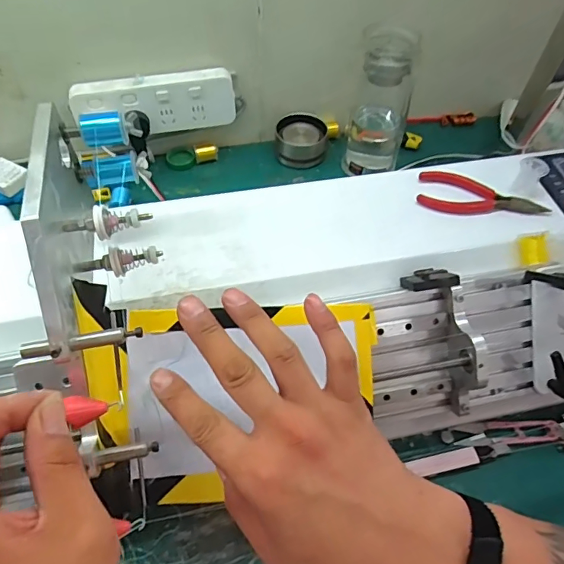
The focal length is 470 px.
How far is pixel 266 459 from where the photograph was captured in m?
0.264

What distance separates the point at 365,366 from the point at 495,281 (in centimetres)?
15.5

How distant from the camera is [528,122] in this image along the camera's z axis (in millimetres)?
556

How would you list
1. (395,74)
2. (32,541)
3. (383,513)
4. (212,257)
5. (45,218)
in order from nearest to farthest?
(32,541), (383,513), (45,218), (212,257), (395,74)

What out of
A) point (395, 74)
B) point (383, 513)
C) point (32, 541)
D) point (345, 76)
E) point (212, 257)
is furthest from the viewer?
point (345, 76)

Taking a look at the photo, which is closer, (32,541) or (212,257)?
(32,541)

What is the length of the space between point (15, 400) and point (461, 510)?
257 mm

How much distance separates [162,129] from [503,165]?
43.3 cm

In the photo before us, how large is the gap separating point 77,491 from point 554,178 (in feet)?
1.653

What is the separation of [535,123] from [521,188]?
13.8cm

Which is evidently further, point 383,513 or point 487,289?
point 487,289

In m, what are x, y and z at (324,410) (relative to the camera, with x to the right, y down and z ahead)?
(0.025, 0.077, 0.278)

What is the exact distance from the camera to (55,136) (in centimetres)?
33.4

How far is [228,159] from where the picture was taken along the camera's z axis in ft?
2.296

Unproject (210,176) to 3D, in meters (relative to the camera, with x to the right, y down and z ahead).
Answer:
(-0.105, -0.154, 0.682)

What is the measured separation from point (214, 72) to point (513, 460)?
22.10 inches

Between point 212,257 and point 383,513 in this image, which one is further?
point 212,257

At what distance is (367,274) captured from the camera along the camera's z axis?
1.370 ft

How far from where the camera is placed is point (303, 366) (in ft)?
0.940

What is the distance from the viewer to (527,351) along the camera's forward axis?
43.8 cm

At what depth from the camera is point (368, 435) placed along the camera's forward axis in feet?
0.944

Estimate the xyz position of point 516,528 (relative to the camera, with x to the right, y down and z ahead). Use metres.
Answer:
(0.145, 0.152, 0.289)

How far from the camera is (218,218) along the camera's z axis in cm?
44.5
